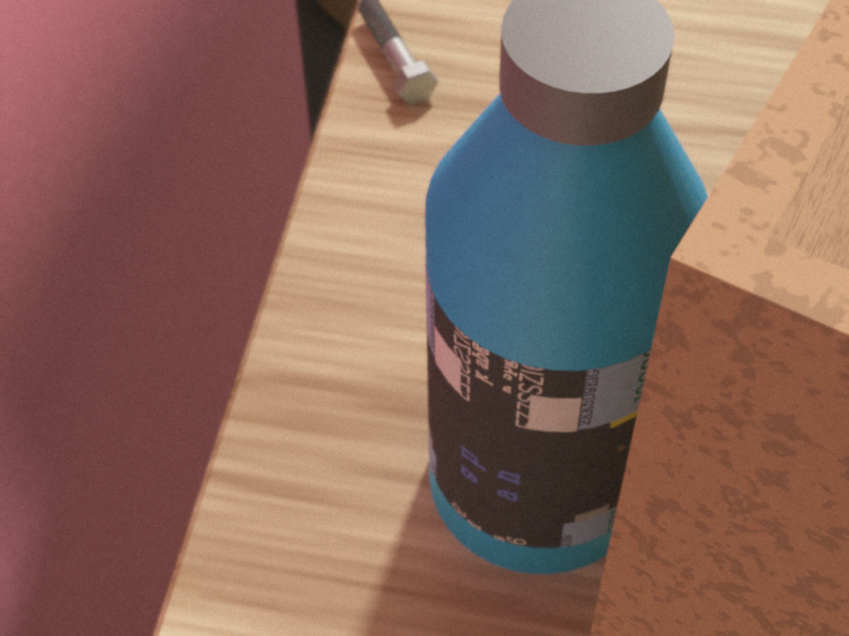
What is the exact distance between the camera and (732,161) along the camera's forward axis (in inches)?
5.69

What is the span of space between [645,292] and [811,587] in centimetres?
10.5

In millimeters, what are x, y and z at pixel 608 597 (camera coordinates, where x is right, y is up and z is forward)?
(26, -40, 201)

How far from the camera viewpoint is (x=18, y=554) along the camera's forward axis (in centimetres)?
41.9

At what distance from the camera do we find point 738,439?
154 millimetres

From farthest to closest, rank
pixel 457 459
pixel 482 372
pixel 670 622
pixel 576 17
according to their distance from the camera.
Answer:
pixel 457 459 → pixel 482 372 → pixel 576 17 → pixel 670 622

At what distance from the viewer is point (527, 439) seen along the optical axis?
304mm

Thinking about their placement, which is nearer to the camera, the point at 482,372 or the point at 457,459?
the point at 482,372

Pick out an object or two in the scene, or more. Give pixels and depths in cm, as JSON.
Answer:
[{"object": "bolt", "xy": [399, 56], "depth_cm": 45.1}]

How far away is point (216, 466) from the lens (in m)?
0.38

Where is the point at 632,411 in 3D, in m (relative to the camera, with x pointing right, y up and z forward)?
(0.045, -0.020, 0.301)

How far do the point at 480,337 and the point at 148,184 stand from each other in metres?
0.23

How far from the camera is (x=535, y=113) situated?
0.24m

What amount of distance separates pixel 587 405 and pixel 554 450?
19 millimetres

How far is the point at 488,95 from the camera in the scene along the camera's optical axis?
0.45 metres

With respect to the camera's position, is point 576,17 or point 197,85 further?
point 197,85

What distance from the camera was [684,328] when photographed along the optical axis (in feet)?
0.47

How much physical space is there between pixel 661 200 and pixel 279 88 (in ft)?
1.34
